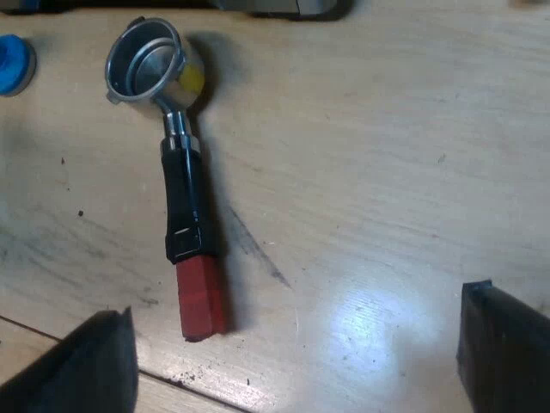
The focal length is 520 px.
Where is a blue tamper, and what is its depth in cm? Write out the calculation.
Pixel: (13, 64)
Opposite edges: (18, 36), (18, 93)
Span in pixels = 93 - 36 = 57 px
True span: about 4.6 cm
Distance from the camera = focal length * true span / span in pixels = 520 * 4.6 / 57 = 42.0 cm
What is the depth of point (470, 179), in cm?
29.2
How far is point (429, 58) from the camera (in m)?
0.314
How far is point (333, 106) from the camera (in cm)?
33.0
